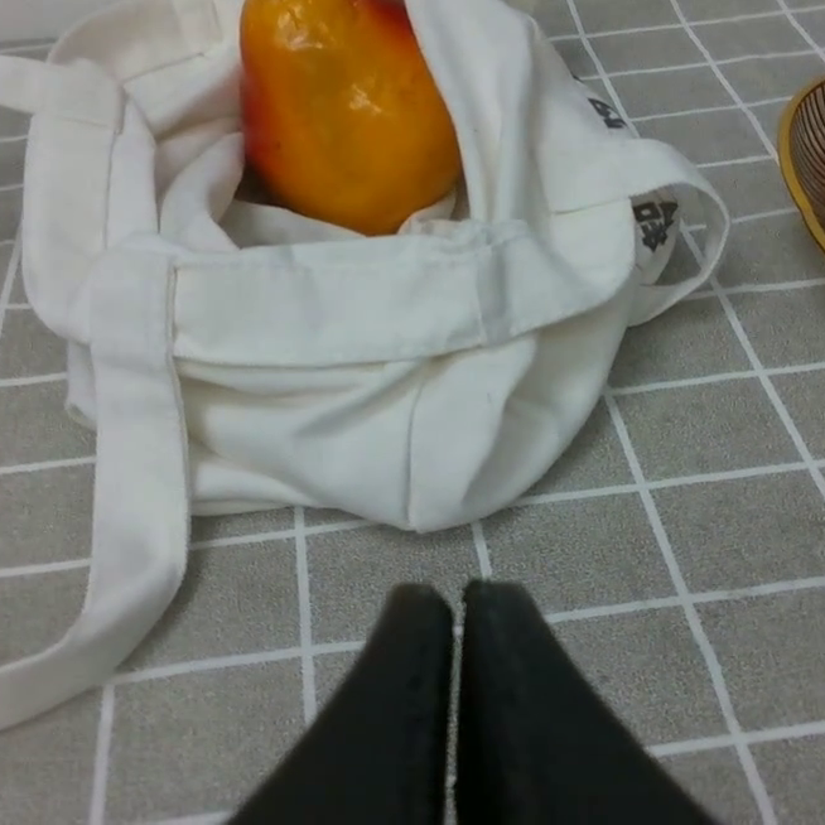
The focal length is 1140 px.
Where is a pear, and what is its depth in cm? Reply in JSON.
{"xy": [345, 95], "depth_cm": 35.3}
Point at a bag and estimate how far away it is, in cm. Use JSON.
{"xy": [376, 385], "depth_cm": 29.2}
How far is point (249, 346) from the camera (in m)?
0.289
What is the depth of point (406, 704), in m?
0.089
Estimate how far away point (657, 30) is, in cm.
51.8
